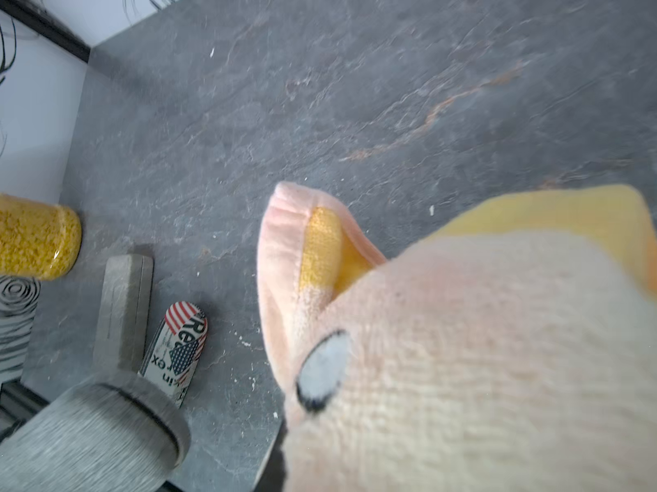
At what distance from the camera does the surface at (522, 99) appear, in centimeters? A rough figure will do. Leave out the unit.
24
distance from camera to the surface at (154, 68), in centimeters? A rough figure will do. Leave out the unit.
50
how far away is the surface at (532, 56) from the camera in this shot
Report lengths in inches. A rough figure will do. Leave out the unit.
9
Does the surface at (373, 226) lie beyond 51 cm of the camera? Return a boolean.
False
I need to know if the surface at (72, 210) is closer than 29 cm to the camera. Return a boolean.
False
